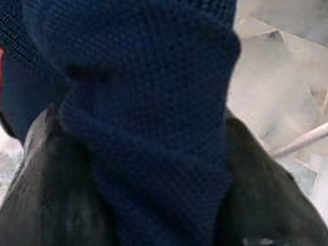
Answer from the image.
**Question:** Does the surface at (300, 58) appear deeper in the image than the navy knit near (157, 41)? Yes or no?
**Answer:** yes

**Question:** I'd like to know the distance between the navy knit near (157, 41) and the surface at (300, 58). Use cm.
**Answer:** about 117.5 cm

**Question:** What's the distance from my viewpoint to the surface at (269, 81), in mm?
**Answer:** about 1129 mm

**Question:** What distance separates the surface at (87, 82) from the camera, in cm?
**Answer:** about 6.3 cm

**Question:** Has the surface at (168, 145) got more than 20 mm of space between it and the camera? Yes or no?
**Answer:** yes

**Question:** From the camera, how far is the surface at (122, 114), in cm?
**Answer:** about 6.0 cm

